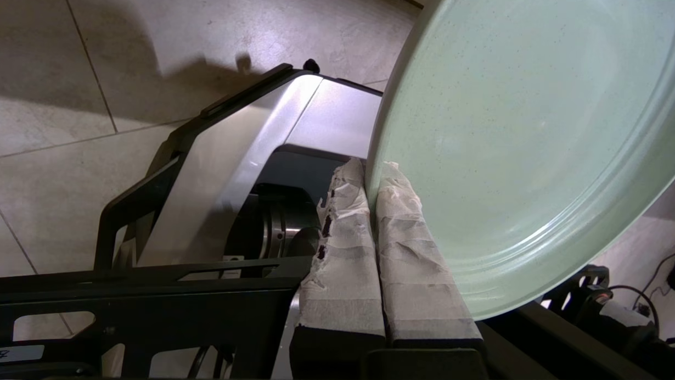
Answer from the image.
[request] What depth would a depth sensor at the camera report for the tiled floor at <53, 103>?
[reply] 496 mm
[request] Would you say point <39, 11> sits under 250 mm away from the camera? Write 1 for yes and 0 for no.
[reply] 0
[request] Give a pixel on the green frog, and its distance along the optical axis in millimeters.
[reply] Green frog not visible
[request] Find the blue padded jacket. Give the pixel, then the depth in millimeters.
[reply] Blue padded jacket not found
